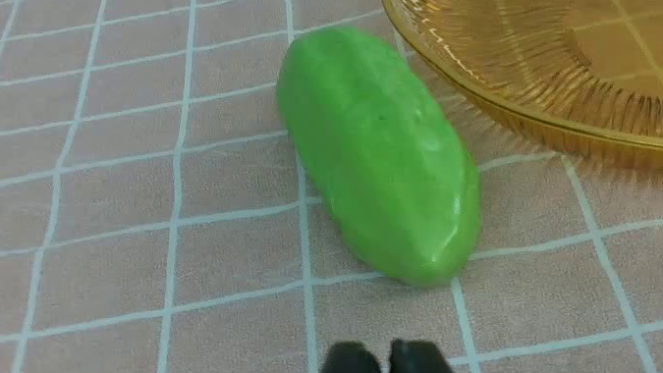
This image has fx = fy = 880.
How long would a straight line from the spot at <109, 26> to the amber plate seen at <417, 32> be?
Straight line: 17.4cm.
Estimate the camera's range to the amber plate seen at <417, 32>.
The amber plate seen at <417, 32> sits about 33.5cm away.
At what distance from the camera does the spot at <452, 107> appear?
Estimated at 34.1cm.
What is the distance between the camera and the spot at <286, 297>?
Its depth is about 28.7cm.
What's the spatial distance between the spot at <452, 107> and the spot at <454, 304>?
It comes to 9.7cm.
